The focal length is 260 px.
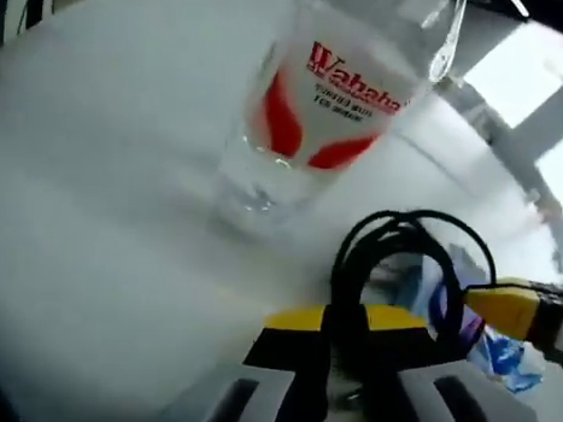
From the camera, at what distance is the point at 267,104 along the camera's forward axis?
3.22 inches

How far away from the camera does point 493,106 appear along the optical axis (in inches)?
92.74

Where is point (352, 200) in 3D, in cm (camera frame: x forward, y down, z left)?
(20.4, -0.8, -5.8)

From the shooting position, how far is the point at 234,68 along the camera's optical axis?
23.0 centimetres

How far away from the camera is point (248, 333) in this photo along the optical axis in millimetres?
119

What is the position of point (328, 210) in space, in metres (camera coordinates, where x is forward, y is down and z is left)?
(0.187, 0.000, -0.035)

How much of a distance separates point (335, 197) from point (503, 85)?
3.985 m

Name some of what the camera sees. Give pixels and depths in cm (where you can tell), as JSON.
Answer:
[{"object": "bottle", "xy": [342, 104], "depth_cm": 7.3}, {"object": "coiled black cable", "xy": [391, 261]}, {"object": "white desk", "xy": [83, 212]}]

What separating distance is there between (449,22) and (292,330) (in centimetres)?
12.1

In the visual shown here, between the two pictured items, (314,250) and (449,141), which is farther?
(449,141)

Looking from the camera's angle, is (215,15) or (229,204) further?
(215,15)

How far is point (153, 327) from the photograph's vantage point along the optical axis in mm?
100

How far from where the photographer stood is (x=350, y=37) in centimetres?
5.8

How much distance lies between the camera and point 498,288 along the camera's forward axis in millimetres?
106

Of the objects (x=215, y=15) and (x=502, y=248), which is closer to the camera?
(x=215, y=15)

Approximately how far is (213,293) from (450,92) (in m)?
3.141

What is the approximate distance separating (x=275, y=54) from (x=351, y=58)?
0.090 ft

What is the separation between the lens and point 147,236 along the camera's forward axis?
0.121 m
